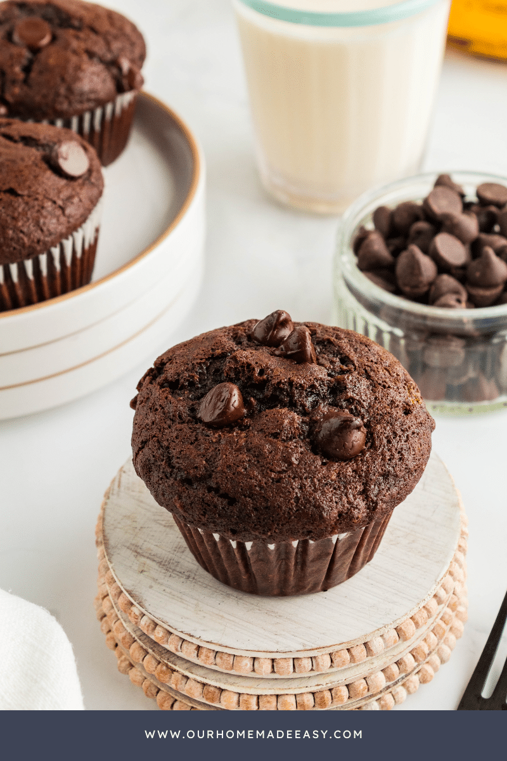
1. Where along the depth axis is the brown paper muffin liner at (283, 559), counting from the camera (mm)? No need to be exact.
328 mm
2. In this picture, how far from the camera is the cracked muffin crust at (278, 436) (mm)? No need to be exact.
319 mm
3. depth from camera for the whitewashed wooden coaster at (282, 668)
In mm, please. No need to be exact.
326 mm
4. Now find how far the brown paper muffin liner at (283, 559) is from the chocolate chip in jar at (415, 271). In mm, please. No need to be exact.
134 mm
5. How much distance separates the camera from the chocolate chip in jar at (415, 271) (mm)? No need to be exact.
419 mm
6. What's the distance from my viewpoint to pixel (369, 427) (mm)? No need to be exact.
326 mm
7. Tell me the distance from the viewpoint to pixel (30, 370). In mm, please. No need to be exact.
411 mm
